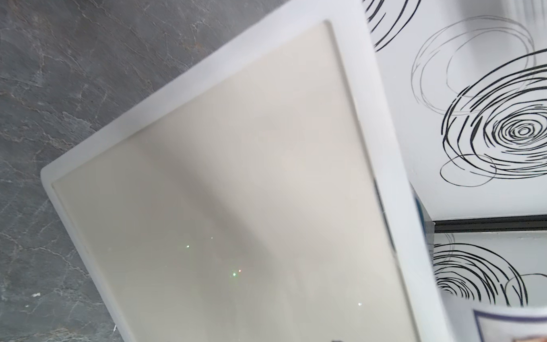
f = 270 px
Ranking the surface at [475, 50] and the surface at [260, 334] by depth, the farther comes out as the surface at [475, 50].
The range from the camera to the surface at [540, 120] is 615 millimeters.
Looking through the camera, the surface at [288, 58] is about 106 millimeters away.
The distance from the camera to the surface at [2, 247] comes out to 159 millimeters.
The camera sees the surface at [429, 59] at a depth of 592 millimeters.
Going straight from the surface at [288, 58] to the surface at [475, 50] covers 611 millimeters.
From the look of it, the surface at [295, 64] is 105 millimeters from the camera.
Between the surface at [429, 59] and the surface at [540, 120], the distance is 265 millimeters.
